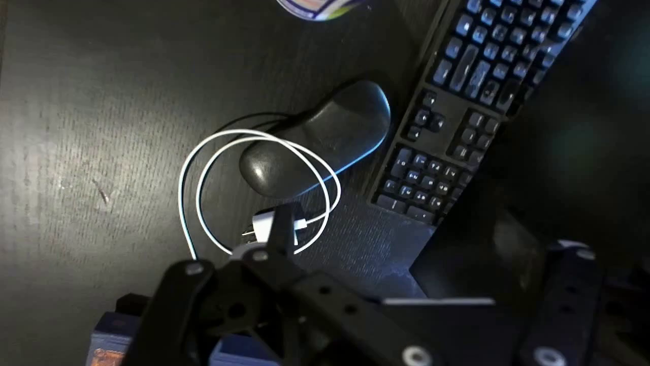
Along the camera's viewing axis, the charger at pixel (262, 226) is 16.0 in out.
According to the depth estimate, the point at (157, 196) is 16.0 in from the camera.
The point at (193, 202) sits 16.3 in from the camera.
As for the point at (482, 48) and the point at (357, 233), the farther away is the point at (357, 233).
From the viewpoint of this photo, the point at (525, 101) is 15.2 in away.
